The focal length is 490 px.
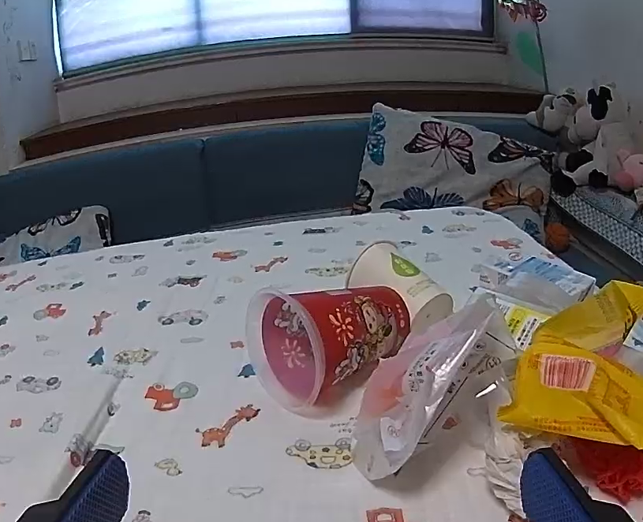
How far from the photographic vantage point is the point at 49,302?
554mm

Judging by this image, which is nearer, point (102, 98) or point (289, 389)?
point (289, 389)

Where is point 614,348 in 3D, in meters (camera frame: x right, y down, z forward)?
(0.174, 0.047, 0.247)

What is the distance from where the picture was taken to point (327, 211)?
146.8 cm

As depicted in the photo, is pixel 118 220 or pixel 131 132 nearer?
pixel 118 220

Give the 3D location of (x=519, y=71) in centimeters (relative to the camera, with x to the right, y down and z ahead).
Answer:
(88.5, -87.9, 195.9)

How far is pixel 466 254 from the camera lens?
23.72 inches

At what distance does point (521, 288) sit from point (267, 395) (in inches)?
8.66

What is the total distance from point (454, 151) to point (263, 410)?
46.38 inches

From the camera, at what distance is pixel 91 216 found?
136.5cm

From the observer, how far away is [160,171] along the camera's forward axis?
140.7 centimetres

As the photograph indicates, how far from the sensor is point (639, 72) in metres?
1.214

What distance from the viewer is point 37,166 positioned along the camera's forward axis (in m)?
1.383

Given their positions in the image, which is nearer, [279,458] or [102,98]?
[279,458]

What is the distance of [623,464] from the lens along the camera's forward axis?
9.20 inches

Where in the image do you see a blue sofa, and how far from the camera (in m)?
(203, 183), 1.427 m

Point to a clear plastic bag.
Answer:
[416, 397]

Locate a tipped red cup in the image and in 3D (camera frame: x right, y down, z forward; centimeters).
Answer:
[321,345], at (0.0, 5.7, 32.2)

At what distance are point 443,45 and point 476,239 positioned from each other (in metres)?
1.739

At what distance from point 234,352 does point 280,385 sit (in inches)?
3.07

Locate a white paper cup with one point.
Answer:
[395, 277]
